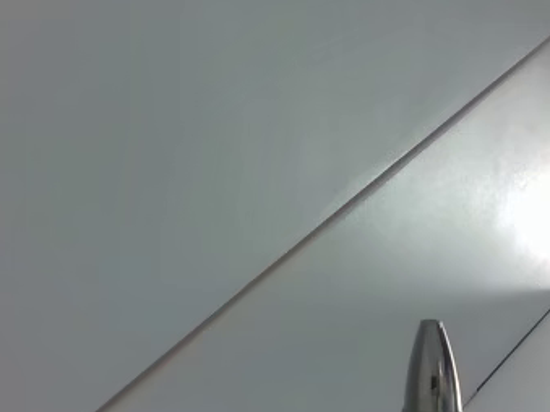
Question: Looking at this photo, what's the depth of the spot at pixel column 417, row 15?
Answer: 66.3cm.

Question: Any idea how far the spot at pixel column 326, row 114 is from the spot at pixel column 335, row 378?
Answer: 25.7cm.

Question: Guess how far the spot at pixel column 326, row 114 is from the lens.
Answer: 62.2cm.

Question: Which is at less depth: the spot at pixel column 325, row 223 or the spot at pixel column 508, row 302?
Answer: The spot at pixel column 325, row 223.

